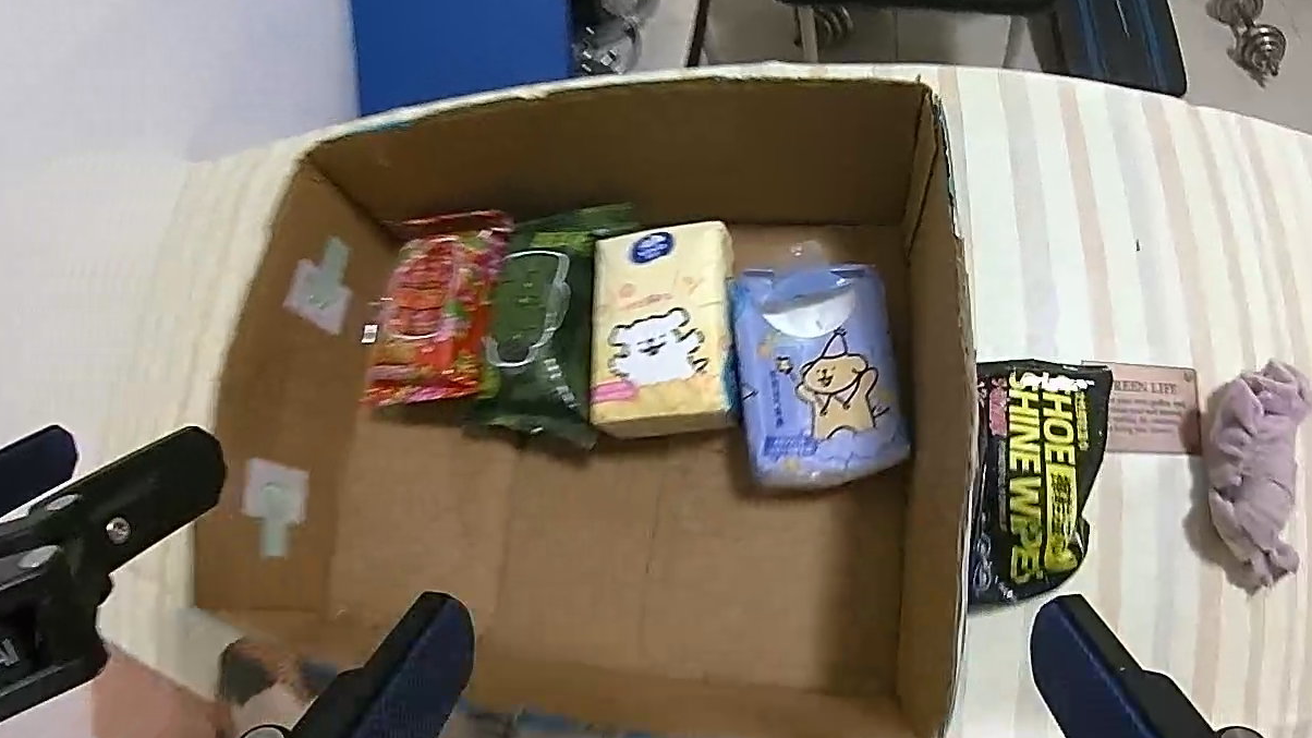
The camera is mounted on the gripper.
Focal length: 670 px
End to end, the blue cartoon-dog tissue pack at [818, 367] spans about 0.100 meters.
The lilac cloth at [1254, 411] lies at roughly 0.260 meters from the camera.
Measured across, the blue cartoon-dog tissue pack at [818, 367] comes to 0.068 meters.
Measured in 3D, the distance from the lilac cloth at [1254, 411] to the black shoe-shine wipe packet at [1042, 411] is 0.116 meters.
